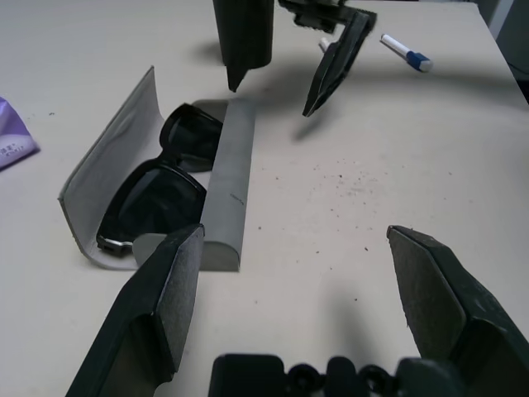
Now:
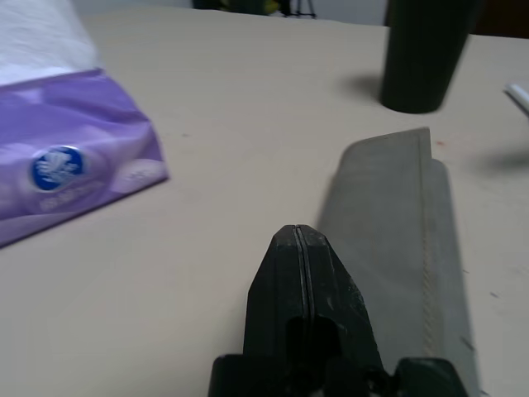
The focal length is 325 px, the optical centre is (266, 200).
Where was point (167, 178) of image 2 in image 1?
[37, 150]
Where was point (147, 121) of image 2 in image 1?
[5, 101]
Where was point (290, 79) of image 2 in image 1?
[146, 53]
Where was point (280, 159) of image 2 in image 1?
hidden
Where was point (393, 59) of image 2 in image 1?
[219, 26]
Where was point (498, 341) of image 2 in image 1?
[274, 200]
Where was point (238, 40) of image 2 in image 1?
[95, 19]
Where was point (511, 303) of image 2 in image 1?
[287, 179]
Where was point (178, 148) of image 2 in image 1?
[44, 125]
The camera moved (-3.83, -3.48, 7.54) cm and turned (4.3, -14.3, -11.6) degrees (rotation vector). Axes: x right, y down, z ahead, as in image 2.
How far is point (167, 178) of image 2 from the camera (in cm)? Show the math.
Match in image 1: (37, 150)
Lens distortion: too large to triangulate
Depth by eye ~ 23.3 cm
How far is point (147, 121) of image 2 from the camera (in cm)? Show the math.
Match in image 1: (5, 101)
Lens distortion: too large to triangulate
Depth by eye ~ 19.8 cm
